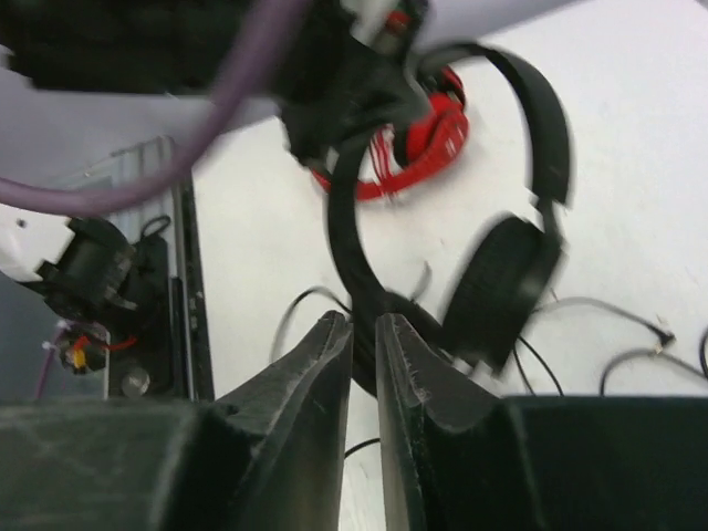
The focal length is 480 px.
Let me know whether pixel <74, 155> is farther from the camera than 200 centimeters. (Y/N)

N

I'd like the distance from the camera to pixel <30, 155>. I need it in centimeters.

around 68.7 centimeters

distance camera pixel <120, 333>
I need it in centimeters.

around 51.9 centimeters

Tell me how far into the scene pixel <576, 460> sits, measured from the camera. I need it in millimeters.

around 31 millimeters

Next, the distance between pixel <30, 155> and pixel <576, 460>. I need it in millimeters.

around 825 millimeters

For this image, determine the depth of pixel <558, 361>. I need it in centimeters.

around 41.8 centimeters

